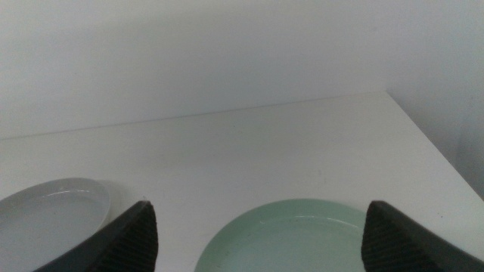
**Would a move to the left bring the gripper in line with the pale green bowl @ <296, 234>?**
No.

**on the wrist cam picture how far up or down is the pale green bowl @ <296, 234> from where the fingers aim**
That's 136 mm down, gripper frame.

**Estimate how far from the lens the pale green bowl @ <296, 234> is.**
Somewhere near 340 mm.

